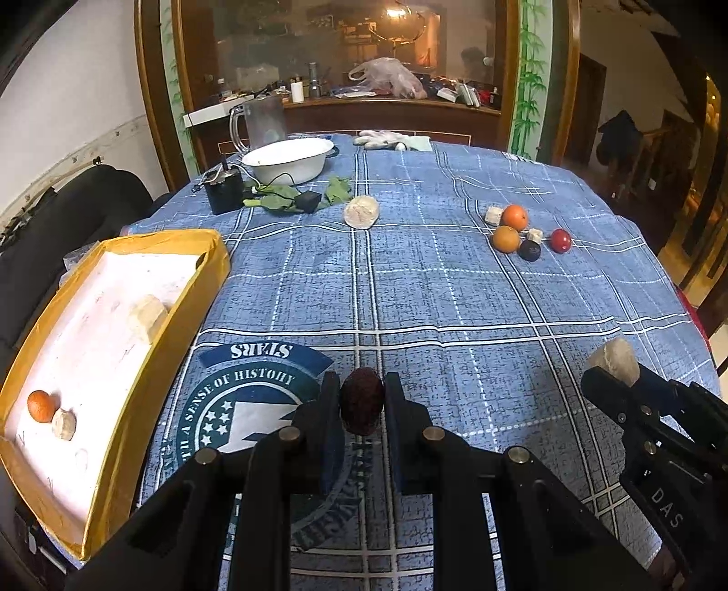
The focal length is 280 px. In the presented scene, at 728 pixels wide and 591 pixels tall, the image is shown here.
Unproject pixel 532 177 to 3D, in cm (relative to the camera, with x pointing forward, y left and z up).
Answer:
(44.5, -34.3, 26.1)

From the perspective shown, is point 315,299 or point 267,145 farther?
point 267,145

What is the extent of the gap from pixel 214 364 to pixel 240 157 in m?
0.53

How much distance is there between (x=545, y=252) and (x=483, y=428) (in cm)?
24.4

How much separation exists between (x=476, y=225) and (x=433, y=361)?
0.21 m

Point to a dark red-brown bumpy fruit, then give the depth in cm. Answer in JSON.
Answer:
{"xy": [361, 400], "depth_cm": 11.4}

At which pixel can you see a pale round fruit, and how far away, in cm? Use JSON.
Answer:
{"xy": [361, 212], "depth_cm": 29.9}

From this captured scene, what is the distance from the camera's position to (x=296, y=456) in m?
0.07

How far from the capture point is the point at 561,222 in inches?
13.39

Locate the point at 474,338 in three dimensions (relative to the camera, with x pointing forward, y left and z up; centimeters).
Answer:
(20.8, -8.9, -2.4)

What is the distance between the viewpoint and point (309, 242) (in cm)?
29.4

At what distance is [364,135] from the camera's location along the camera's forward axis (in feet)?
1.81

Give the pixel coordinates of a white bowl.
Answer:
(288, 159)

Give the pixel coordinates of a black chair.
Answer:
[77,213]

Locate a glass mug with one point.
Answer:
[259, 122]

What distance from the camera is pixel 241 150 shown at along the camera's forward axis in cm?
48.2

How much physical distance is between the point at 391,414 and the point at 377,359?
0.349ft

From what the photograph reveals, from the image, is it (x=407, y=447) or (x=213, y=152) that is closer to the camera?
(x=407, y=447)

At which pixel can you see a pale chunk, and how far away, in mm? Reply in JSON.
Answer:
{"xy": [147, 312], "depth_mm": 193}

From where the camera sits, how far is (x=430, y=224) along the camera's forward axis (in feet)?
1.05

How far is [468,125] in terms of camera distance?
0.77 metres

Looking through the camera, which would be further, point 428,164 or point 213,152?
point 213,152

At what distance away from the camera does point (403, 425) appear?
0.09 m
